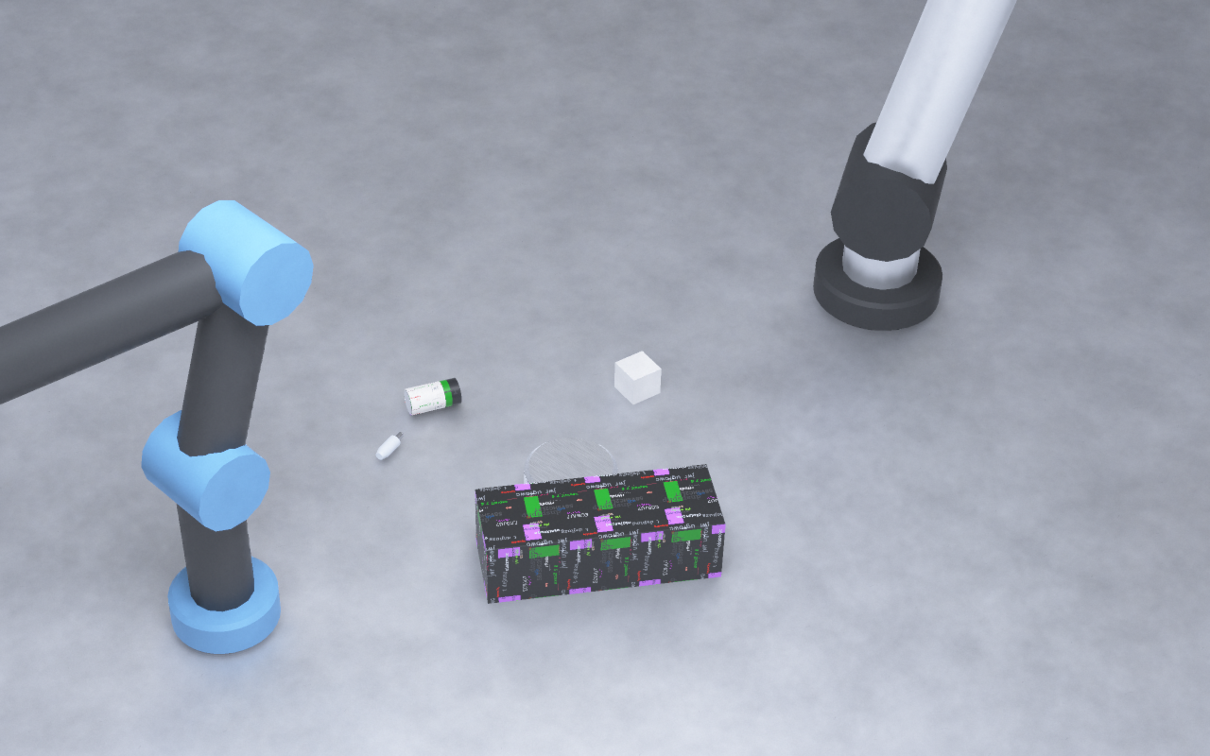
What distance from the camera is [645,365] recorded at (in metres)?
1.974

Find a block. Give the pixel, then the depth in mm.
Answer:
[637, 377], 1960 mm

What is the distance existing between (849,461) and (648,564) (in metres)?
0.254

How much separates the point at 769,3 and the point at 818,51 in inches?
4.90

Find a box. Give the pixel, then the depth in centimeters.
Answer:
(598, 533), 174.9 centimeters

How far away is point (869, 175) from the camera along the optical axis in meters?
1.973

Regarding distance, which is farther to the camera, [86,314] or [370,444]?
[370,444]

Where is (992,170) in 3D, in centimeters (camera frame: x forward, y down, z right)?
(229.5, -23.2, 43.3)

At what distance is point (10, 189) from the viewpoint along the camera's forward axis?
222.8 cm

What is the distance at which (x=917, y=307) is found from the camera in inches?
81.13

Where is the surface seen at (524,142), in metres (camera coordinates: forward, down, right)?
(2.319, -0.267, -0.091)

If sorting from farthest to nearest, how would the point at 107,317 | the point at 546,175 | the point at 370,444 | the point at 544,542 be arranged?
the point at 546,175
the point at 370,444
the point at 544,542
the point at 107,317

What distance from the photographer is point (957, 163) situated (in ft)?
7.559

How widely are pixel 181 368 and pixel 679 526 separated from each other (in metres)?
0.556

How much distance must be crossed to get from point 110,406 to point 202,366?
415 mm

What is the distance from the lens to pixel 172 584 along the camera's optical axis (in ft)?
5.704

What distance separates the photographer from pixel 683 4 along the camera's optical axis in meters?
2.560

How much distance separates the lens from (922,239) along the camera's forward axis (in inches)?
78.61

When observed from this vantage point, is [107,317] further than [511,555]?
No
